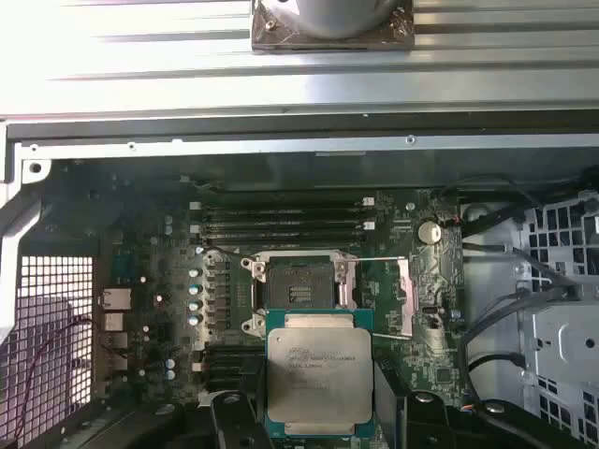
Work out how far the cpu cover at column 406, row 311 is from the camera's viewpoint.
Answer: 32.0 centimeters
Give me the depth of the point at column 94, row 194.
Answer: 25.0 centimeters
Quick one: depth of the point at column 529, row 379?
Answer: 32.7 centimeters
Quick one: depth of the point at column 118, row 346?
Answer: 30.9 centimeters
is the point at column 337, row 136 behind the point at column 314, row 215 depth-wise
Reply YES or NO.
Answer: NO
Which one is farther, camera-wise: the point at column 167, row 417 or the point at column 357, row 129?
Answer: the point at column 357, row 129
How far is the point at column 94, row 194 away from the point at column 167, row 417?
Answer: 19.5 centimeters
